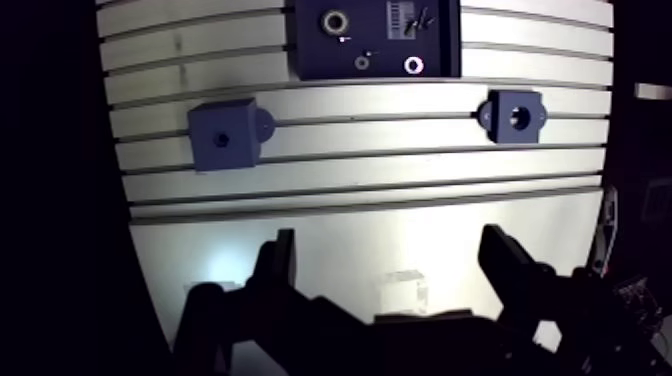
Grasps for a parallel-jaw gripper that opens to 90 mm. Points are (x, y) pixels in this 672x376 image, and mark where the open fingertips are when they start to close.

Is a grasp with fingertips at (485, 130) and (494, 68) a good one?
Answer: No

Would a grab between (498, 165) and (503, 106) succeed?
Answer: No

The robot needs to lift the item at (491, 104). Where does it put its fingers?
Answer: [[485, 143], [495, 83]]

